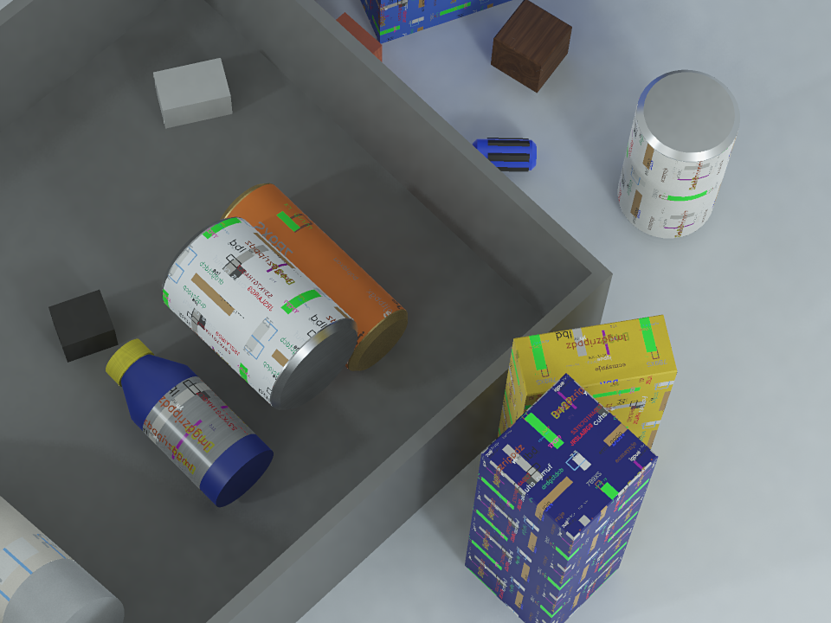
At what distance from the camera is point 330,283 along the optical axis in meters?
1.48

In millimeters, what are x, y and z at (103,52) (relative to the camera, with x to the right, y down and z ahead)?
(-217, -180, 1606)

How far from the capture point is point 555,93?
1.61 m

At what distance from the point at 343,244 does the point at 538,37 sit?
0.643 feet

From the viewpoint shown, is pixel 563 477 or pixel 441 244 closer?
pixel 563 477

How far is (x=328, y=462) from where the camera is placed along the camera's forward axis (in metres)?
1.49

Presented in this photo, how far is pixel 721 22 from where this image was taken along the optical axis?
1.63m

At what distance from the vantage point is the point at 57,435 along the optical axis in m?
1.49

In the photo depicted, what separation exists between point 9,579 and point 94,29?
16.16 inches

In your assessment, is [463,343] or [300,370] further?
[463,343]

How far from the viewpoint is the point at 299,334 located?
1411 mm

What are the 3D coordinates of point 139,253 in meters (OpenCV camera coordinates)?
(-0.184, -0.038, 1.546)

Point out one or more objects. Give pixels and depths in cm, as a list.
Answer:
- screwdriver [508,152]: 156.3 cm
- can [678,153]: 145.3 cm

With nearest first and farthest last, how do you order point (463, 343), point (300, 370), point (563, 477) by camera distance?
point (563, 477), point (300, 370), point (463, 343)

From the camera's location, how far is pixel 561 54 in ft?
5.25

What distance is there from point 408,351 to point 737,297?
22.4cm

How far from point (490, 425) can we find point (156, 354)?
0.748ft

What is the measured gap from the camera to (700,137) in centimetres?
145.7
